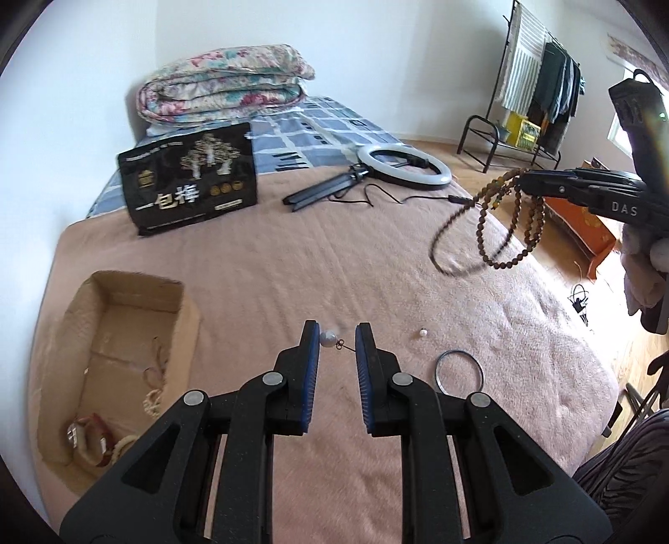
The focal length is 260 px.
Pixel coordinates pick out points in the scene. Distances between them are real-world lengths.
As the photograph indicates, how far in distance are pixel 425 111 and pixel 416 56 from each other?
47.1cm

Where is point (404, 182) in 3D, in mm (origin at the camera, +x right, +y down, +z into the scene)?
(152, -181, 538)

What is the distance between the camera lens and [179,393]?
0.623 ft

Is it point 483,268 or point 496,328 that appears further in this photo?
point 483,268

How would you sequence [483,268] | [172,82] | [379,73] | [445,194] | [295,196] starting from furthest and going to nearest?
[379,73]
[172,82]
[445,194]
[295,196]
[483,268]

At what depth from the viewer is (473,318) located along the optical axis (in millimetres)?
314

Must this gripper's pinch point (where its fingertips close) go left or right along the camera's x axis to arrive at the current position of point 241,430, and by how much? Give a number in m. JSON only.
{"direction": "left", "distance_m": 0.024}

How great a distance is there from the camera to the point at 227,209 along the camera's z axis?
1.351ft

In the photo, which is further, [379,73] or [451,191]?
[379,73]

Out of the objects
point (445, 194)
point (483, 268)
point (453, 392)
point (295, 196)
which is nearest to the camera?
point (453, 392)

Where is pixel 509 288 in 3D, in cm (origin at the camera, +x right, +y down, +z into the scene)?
(29.1, 4.0, 36.1)

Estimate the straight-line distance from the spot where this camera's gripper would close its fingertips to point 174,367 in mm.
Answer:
165

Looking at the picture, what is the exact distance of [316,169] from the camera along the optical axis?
54.6 centimetres

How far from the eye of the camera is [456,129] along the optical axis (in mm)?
1844

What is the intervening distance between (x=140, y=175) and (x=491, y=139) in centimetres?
202.2

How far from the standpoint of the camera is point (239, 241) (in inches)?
14.66

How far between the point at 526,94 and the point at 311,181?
81.97 inches

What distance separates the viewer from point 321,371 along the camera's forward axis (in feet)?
0.826

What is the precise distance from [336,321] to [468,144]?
2.325 m

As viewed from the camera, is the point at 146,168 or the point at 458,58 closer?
the point at 146,168

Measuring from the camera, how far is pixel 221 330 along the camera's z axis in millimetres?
270

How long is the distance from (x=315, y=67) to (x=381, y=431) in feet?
5.460

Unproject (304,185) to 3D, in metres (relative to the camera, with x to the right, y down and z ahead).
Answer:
(-0.062, -0.156, 0.493)

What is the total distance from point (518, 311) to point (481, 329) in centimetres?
9.7

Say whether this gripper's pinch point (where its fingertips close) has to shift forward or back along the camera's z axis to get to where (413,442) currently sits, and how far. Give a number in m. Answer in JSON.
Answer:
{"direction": "back", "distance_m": 0.078}

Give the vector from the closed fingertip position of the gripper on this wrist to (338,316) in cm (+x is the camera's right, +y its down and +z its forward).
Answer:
(0.3, 2.7, 17.2)

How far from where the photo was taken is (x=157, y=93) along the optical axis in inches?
24.93
